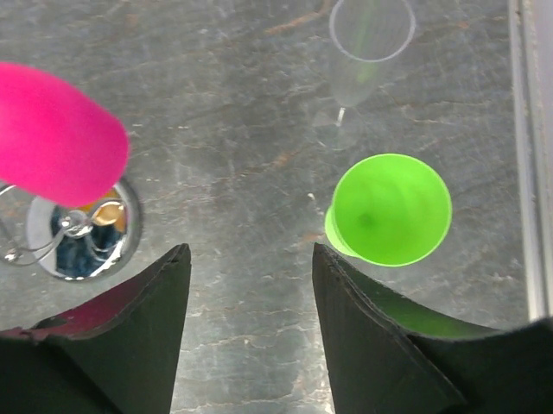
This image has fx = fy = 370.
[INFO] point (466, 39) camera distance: 46 cm.
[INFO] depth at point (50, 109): 21 cm.
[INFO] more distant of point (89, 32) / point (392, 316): Point (89, 32).
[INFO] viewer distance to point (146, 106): 47 cm.
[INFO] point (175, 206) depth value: 45 cm.
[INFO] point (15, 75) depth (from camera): 20 cm.
